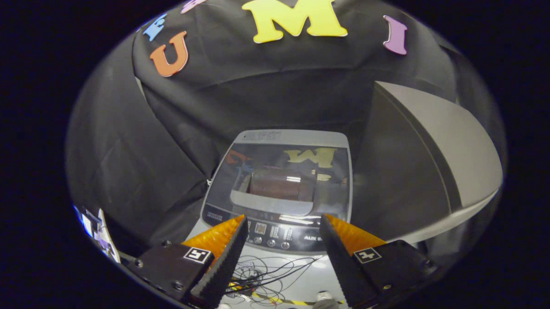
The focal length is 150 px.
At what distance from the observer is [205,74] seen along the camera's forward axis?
267mm

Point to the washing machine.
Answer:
[278,194]

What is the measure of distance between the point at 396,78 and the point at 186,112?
0.561 metres

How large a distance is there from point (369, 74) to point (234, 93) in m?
0.287

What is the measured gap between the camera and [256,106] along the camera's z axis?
0.332 metres

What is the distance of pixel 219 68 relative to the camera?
0.248 meters

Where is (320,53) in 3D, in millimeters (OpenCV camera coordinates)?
(72, -199, 185)

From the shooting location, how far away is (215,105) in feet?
1.159

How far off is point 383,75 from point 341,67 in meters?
0.085

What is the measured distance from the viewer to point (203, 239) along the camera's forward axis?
0.287ft

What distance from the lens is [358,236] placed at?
8.6cm

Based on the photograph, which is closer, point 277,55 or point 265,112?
point 277,55

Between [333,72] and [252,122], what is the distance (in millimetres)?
243

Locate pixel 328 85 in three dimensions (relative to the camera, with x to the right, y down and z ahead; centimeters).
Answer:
(9.9, -15.2, 23.9)

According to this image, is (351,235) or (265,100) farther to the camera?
(265,100)

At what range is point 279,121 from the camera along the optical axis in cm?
35.5

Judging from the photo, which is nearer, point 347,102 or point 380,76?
point 380,76

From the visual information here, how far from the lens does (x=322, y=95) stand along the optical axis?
0.264 metres
